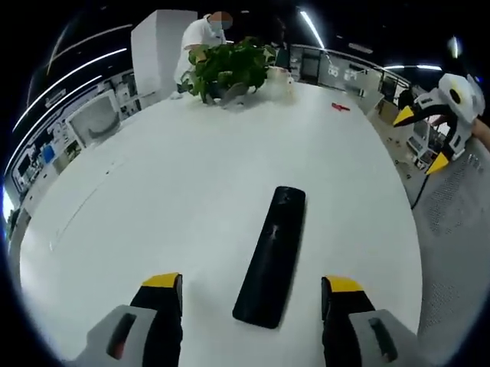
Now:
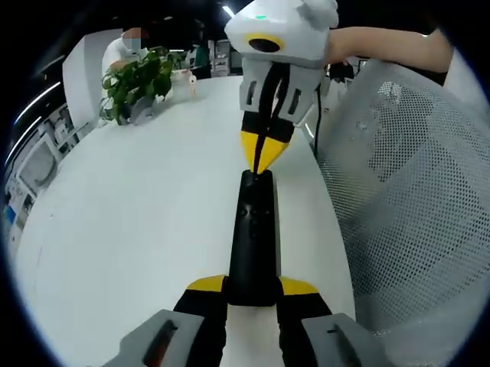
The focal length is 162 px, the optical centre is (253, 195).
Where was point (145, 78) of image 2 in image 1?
[240, 64]
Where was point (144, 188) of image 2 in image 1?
[262, 186]
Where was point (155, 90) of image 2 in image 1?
[251, 80]
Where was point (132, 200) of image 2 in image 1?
[246, 196]
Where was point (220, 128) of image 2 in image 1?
[330, 145]
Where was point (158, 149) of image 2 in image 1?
[268, 145]
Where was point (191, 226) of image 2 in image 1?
[327, 245]
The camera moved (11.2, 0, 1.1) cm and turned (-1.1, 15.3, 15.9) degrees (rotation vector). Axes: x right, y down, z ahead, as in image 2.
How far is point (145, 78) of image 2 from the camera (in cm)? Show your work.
Match in image 1: (240, 64)
Lens distortion: too large to triangulate
Depth ≈ 37.0 cm
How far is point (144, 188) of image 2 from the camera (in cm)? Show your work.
Match in image 1: (262, 186)
Lens distortion: too large to triangulate
Depth ≈ 19.9 cm
